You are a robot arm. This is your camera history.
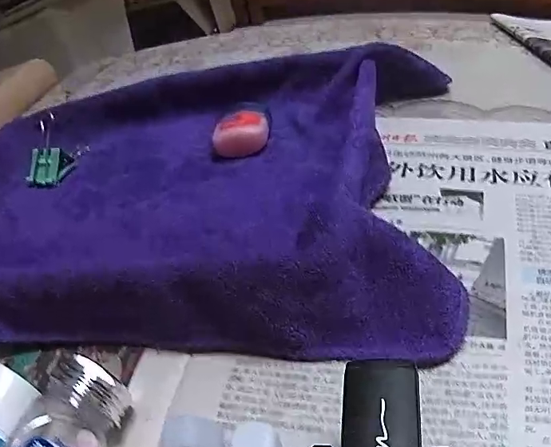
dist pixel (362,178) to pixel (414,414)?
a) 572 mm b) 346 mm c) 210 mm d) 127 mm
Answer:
d) 127 mm
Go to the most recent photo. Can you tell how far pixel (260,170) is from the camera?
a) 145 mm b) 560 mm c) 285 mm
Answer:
c) 285 mm
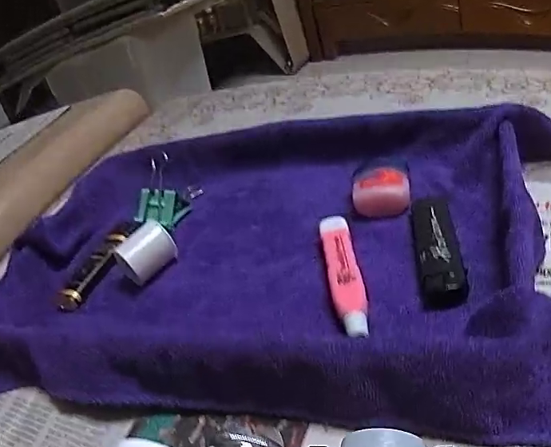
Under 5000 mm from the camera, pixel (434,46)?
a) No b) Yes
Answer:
b) Yes
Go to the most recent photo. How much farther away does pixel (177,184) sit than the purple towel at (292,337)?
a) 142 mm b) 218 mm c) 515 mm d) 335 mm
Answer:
b) 218 mm
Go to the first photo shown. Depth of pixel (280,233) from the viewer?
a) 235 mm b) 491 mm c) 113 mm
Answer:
a) 235 mm
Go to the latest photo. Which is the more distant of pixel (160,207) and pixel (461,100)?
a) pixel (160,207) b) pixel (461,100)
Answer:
b) pixel (461,100)
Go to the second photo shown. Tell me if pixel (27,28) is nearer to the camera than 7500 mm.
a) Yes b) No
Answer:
a) Yes
